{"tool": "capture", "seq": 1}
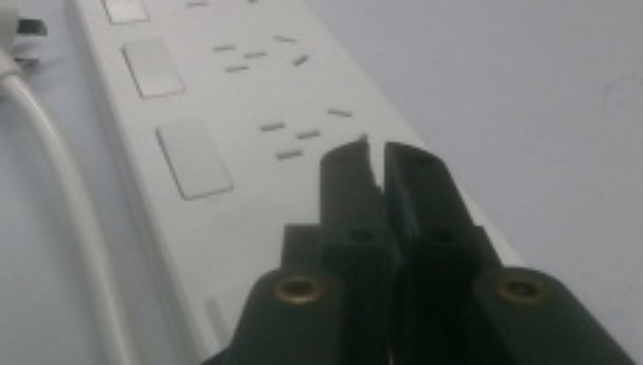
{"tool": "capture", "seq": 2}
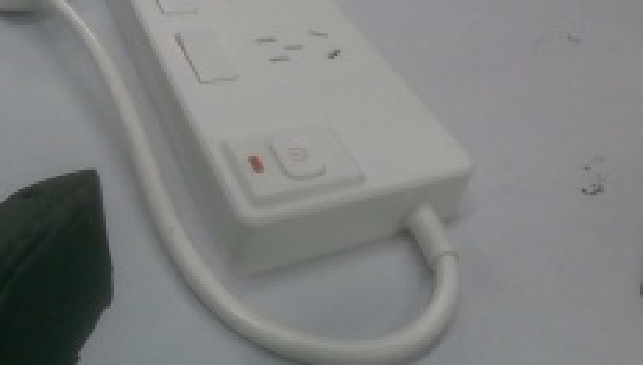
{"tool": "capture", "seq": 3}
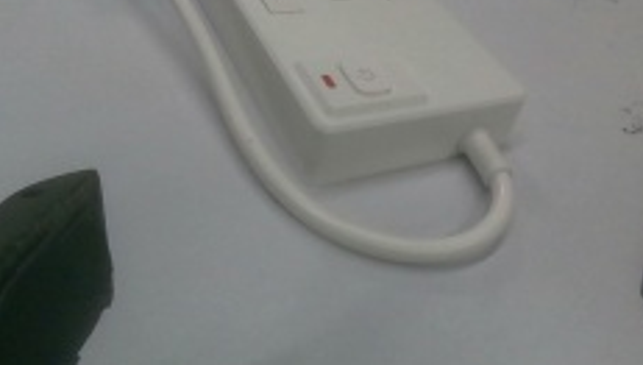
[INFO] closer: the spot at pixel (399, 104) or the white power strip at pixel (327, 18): spot at pixel (399, 104)
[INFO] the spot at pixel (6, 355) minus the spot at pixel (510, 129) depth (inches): -7.0
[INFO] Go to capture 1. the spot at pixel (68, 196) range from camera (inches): 6.4
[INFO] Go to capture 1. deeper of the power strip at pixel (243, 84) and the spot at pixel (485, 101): spot at pixel (485, 101)
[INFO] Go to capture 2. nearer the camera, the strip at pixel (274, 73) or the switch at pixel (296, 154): switch
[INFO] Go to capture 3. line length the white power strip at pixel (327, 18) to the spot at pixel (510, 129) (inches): 3.4
